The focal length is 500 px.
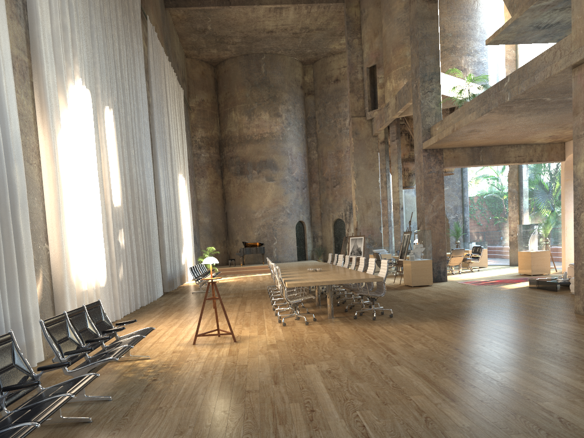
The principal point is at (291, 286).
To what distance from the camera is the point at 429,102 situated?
1427 centimetres

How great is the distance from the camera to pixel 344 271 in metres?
10.5

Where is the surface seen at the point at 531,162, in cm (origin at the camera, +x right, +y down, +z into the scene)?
(699, -362, 1464)

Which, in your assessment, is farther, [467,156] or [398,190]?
[398,190]

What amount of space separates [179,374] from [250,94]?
948 inches

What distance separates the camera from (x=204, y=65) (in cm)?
2747

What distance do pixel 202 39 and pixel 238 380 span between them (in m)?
23.6

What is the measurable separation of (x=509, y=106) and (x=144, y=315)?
878cm

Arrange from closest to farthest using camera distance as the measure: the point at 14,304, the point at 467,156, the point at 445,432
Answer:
1. the point at 445,432
2. the point at 14,304
3. the point at 467,156

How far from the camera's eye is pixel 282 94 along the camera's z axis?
89.4 ft

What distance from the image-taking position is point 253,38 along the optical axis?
24780 mm

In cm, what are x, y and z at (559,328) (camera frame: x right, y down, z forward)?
(374, 59, 702)

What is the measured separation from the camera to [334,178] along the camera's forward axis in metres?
28.3

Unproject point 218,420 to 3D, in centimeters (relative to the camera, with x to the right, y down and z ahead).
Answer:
(-61, 111, 414)

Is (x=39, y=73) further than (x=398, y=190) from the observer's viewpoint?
No

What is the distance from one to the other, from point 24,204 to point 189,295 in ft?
29.7

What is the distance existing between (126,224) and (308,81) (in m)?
21.1

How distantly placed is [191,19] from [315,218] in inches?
481

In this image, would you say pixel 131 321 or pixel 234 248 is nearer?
pixel 131 321

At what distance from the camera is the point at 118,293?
33.6 ft

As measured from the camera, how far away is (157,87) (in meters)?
16.3

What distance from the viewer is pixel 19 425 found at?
10.0 ft

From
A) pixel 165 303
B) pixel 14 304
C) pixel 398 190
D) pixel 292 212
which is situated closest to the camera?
pixel 14 304
